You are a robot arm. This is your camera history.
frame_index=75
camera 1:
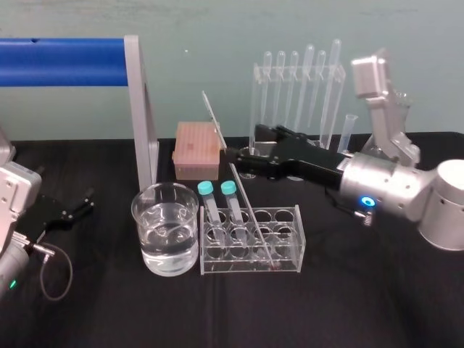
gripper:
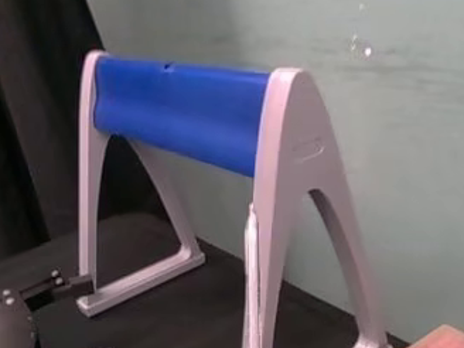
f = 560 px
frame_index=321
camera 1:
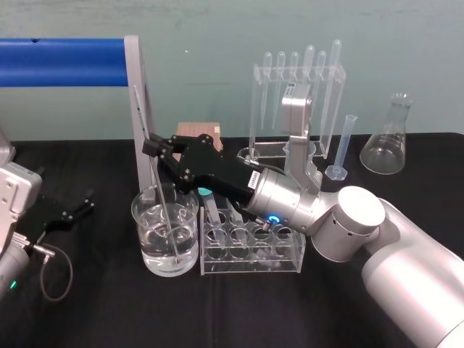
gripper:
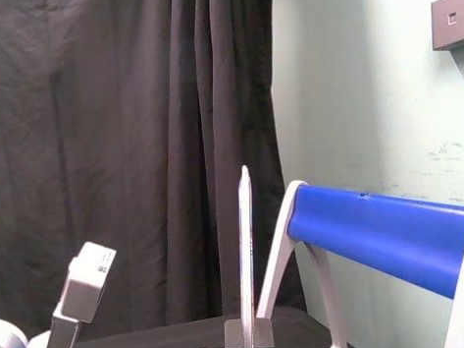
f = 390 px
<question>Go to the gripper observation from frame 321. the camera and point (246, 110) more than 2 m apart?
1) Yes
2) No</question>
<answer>2</answer>
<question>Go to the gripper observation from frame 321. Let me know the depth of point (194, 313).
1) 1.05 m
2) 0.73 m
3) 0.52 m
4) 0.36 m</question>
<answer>1</answer>
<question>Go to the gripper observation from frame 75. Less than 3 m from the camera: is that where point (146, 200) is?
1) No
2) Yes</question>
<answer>2</answer>
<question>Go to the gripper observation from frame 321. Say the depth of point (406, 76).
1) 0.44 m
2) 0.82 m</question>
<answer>2</answer>
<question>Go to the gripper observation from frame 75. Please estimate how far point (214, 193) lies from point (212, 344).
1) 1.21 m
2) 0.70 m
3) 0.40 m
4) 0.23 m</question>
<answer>2</answer>
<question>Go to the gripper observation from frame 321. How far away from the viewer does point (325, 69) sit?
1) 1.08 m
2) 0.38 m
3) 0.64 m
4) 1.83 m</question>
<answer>1</answer>
